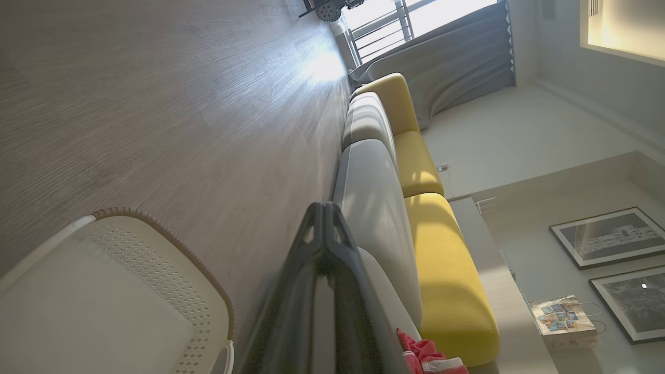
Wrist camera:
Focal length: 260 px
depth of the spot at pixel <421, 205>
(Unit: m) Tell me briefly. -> About 1.87 m.
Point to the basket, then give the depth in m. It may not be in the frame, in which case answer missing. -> <120, 291>, 0.37 m
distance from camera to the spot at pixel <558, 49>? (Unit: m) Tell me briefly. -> 2.89 m, roughly.
